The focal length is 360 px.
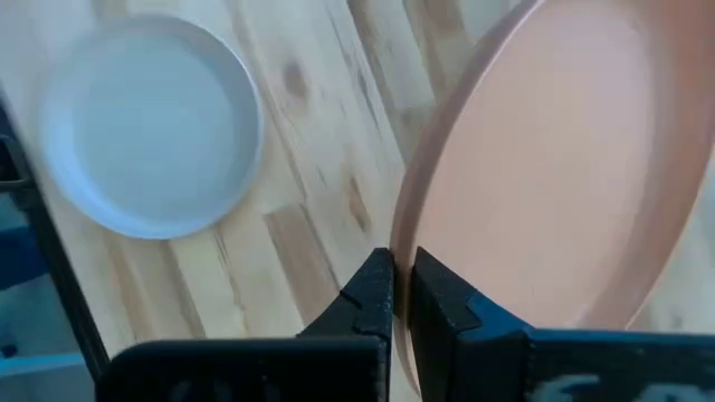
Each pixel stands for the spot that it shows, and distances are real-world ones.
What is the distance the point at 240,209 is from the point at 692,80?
0.310 metres

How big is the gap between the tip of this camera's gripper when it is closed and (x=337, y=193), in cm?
21.4

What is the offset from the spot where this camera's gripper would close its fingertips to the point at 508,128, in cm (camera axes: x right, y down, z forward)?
(4.1, -4.5, 2.0)

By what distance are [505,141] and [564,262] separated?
0.074m

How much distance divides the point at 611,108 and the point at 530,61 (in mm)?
59

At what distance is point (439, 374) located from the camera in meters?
0.069

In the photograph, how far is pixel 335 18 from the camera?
31.0 cm

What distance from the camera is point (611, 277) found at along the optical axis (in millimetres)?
184

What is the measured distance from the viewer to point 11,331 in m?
0.328

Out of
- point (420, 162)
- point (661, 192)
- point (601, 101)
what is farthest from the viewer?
point (661, 192)

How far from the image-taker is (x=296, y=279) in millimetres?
324

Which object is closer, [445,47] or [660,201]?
[660,201]

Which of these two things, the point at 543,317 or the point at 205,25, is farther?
the point at 205,25

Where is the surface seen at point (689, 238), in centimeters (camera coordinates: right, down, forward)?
(28.3, 3.1, 31.2)

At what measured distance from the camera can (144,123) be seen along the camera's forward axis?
318mm

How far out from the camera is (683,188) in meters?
0.182

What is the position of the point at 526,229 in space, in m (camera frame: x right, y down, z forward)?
(0.067, 0.011, 0.148)

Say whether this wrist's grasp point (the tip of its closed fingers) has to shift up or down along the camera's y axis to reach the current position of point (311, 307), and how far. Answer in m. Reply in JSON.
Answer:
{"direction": "down", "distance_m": 0.076}

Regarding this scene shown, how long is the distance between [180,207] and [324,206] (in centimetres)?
12.9

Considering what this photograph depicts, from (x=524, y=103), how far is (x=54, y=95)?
0.378 metres

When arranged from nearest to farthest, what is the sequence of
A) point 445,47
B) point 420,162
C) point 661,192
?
point 420,162 < point 661,192 < point 445,47

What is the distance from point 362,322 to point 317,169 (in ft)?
0.862

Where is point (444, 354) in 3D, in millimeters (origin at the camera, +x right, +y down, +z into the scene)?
(15, 28, 66)

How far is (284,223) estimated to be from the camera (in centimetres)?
32.2

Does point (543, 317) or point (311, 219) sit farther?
point (311, 219)

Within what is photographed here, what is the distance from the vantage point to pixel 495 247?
0.140 meters

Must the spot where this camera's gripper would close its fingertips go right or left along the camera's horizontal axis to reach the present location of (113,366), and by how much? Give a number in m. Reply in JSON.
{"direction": "left", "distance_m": 0.035}
